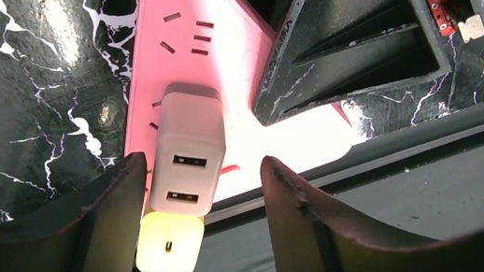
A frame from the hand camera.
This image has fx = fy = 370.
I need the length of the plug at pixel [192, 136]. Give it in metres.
About 0.056m, I think.

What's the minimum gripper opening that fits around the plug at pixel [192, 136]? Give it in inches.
1.0in, roughly.

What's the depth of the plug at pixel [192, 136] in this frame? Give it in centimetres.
I'd say 13.5cm.

